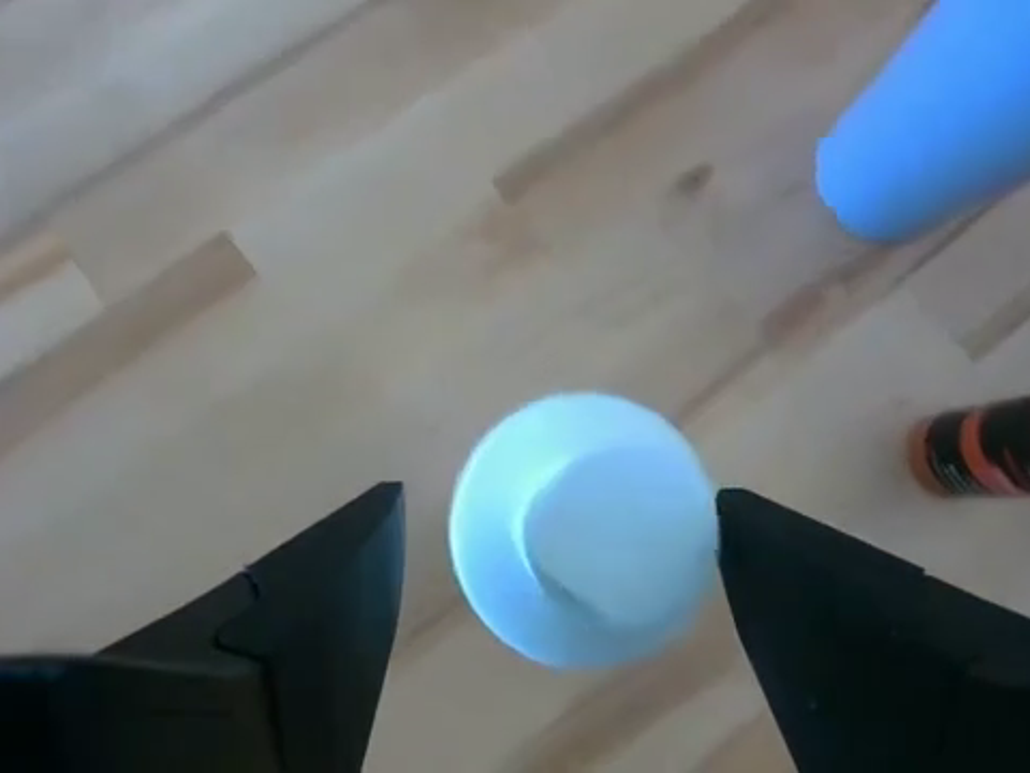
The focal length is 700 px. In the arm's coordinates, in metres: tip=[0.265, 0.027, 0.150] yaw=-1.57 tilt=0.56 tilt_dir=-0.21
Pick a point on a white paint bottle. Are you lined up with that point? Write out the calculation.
White paint bottle: pixel (584, 527)
Going straight down, the gripper lands at: (563, 514)
Offset right in the picture ≈ 0.000 m
Offset up in the picture ≈ -0.002 m
Picture right, in the arm's axes = (cos(yaw), sin(yaw)) = (cos(-1.57), sin(-1.57)) = (0.001, -1.000)
Picture up, in the arm's axes = (-sin(yaw), cos(yaw)) = (1.000, 0.001)
Move = offset right · picture right + offset up · picture up = 0.000 · (0.001, -1.000) + (-0.002) · (1.000, 0.001) = (-0.002, 0.000) m
New position = tip + move = (0.265, 0.027) + (-0.002, 0.000) = (0.263, 0.027) m
Distance to move = √((-0.002)² + 0.000²) = 0.002 m
Lined up (within 0.02 m)? 0.002 < 0.02, so yes
